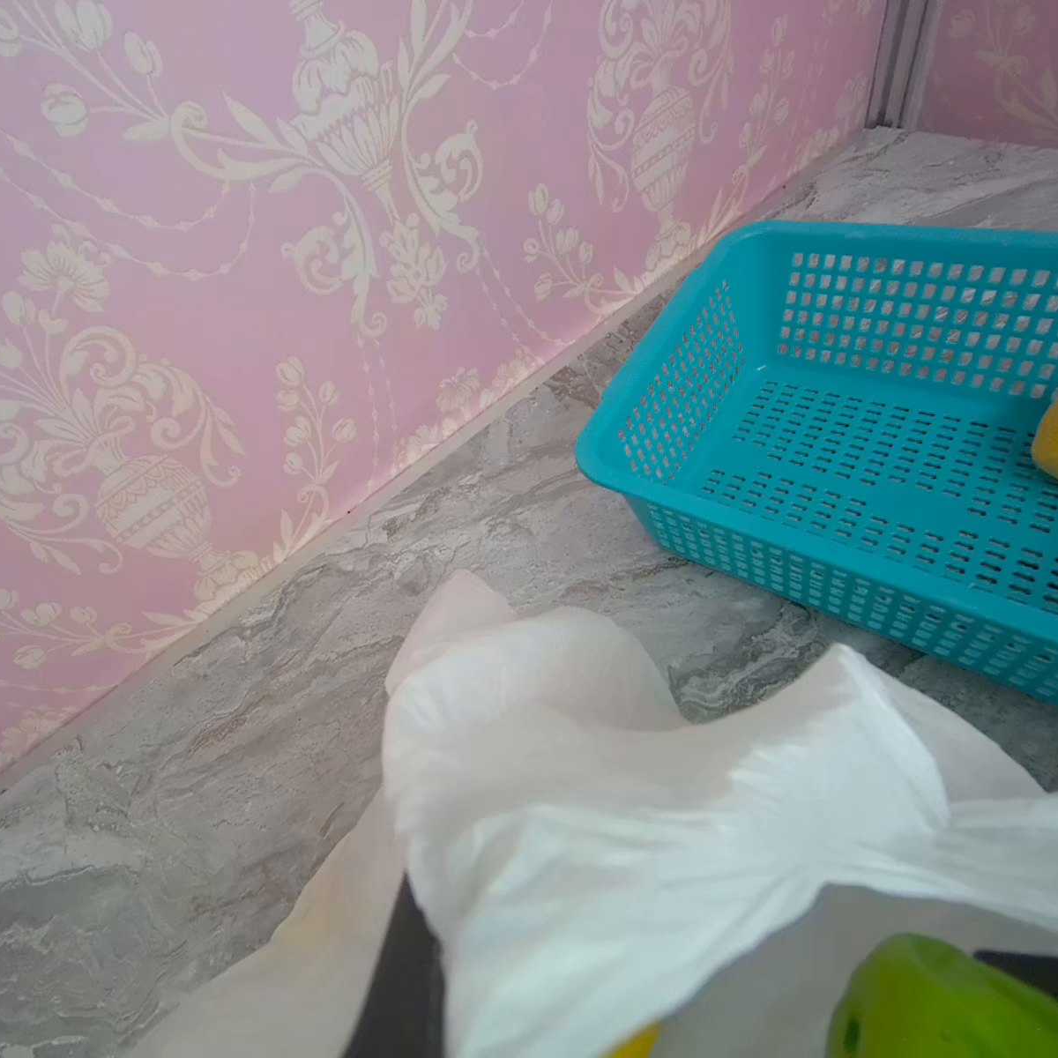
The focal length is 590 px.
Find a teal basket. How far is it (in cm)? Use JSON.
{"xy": [806, 435], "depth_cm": 47.1}
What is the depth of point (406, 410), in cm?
58.2
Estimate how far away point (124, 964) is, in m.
0.393
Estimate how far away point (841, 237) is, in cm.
44.2
